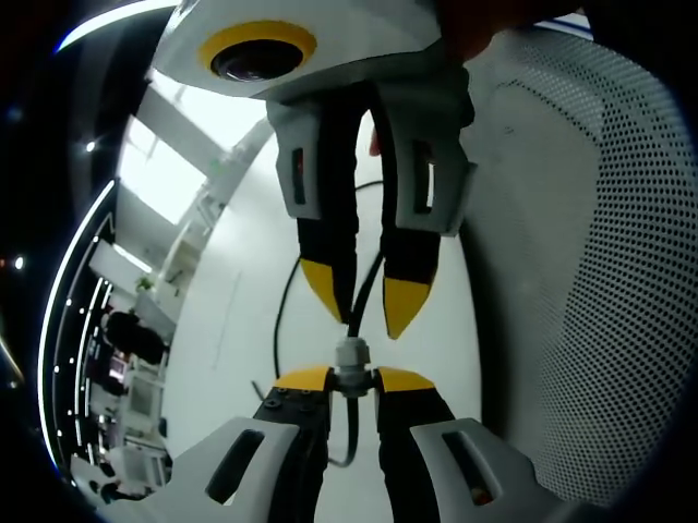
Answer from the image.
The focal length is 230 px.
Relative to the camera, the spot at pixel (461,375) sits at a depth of 19.2 centimeters.
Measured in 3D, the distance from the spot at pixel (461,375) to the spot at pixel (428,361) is 4.1 centimeters.
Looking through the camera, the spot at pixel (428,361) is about 22.1 centimeters away.
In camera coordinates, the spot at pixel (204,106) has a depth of 172.9 centimeters.
